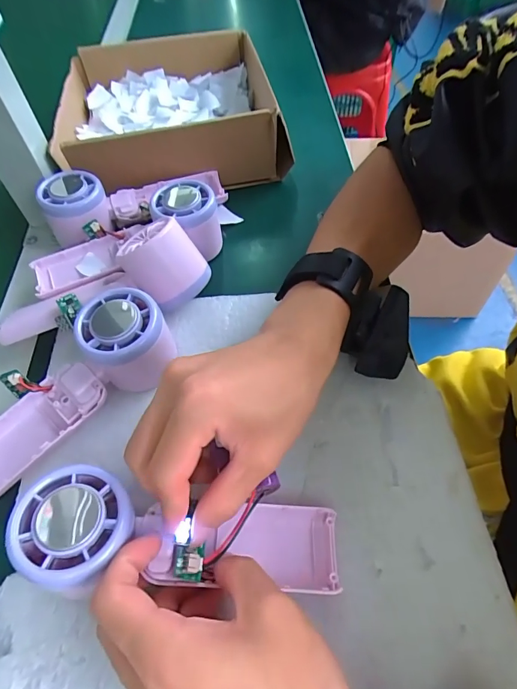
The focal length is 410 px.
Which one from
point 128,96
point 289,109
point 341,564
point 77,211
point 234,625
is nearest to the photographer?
point 234,625

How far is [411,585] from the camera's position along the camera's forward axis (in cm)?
22.2

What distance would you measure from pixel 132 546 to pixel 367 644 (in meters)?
0.13

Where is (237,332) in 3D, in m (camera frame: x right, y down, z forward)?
(-0.017, -0.010, 0.318)

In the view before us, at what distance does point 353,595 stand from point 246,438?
0.11 metres

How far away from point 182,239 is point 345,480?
208 millimetres

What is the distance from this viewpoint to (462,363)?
17.62 inches

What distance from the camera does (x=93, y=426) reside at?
0.28 metres

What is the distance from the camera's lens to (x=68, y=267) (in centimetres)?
35.7

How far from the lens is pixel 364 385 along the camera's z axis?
0.29m

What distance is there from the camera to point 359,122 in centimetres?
162.8

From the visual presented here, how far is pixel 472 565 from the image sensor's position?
0.23 m

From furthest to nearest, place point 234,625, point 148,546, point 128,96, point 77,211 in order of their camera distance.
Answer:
point 128,96, point 77,211, point 148,546, point 234,625

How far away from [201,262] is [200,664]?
0.842ft

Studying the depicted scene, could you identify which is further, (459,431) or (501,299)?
(501,299)

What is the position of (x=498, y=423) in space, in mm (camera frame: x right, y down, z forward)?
(222, 74, 378)

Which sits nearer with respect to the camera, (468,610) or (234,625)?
(234,625)

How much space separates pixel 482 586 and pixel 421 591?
0.03 meters

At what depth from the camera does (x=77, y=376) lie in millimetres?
267

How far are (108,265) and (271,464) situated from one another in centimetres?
24.3

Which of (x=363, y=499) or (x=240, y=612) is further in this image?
(x=363, y=499)

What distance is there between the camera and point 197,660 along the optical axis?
0.15 meters

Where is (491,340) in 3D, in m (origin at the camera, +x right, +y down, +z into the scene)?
(0.665, -0.011, 1.164)
